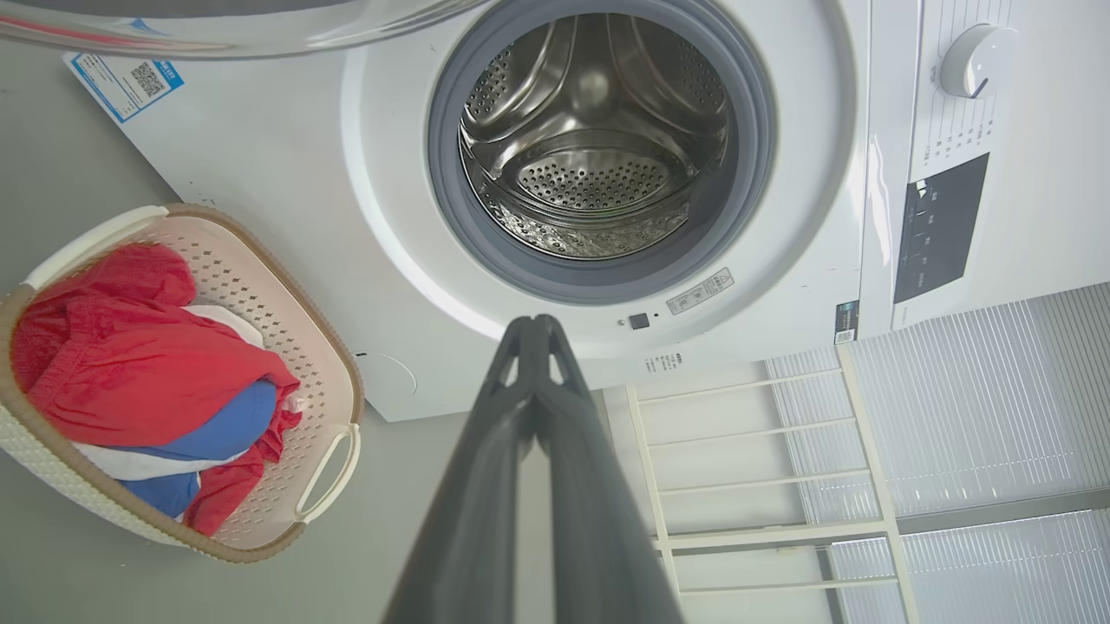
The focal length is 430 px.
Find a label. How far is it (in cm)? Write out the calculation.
Pixel: (718, 282)
Edges: (670, 309), (730, 275)
Size in pixels = sqrt((730 - 670)^2 + (309 - 275)^2) = 69 px
Real size ≈ 8.1 cm
Depth = focal length * real size / size in pixels = 430 * 8.1 / 69 = 50.5 cm
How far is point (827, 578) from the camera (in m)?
1.79
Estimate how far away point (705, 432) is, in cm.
205.1
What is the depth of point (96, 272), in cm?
36.5
